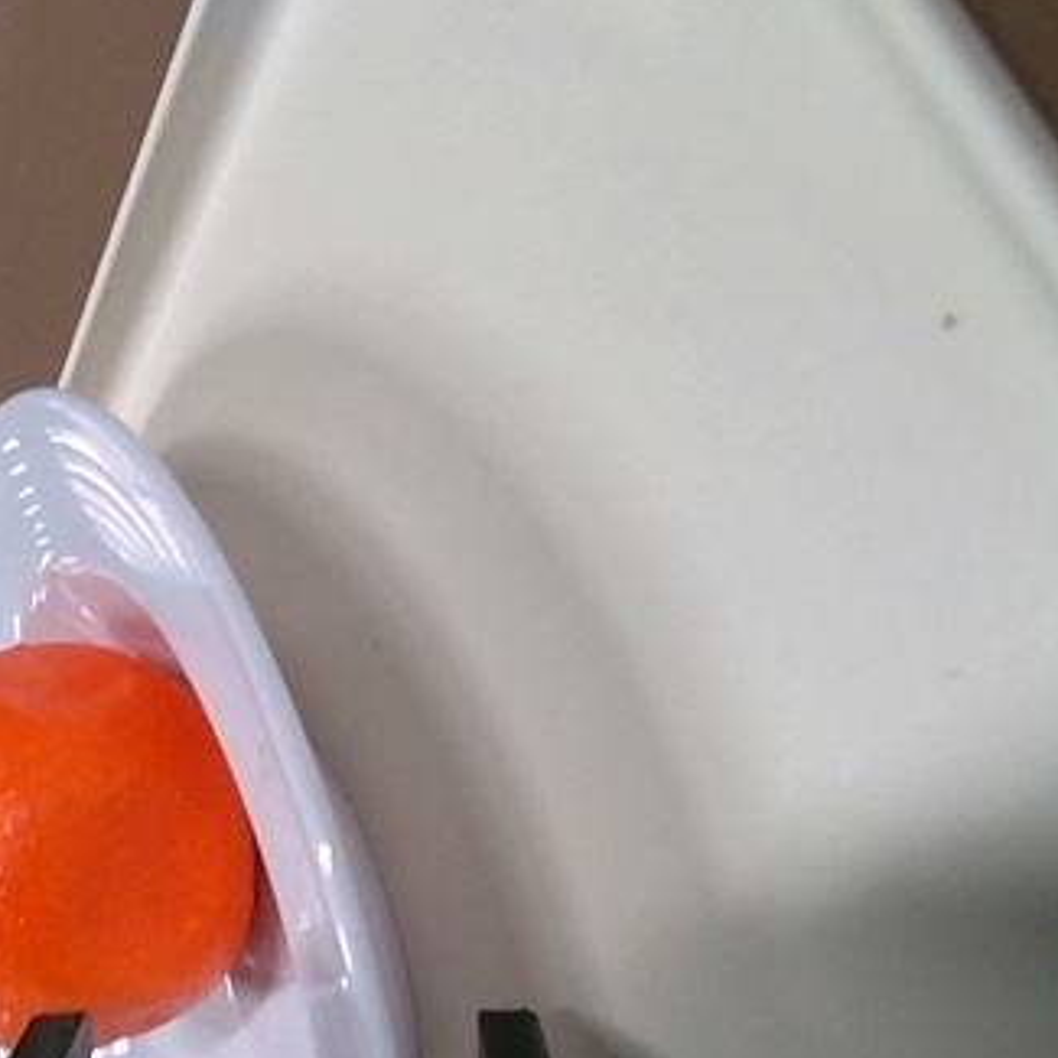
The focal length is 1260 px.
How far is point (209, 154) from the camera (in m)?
0.216
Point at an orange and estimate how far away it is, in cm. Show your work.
Position in the image: (69, 883)
Opposite edges: (20, 649), (121, 1037)
Span in the image = √((121 - 20)² + (1037 - 649)²) = 401 px
Real span ≈ 7.1 cm
Distance = focal length · real span / span in the image = 1260 · 7.1 / 401 = 22.3 cm
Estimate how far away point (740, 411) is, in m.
0.124
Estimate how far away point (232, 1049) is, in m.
0.253
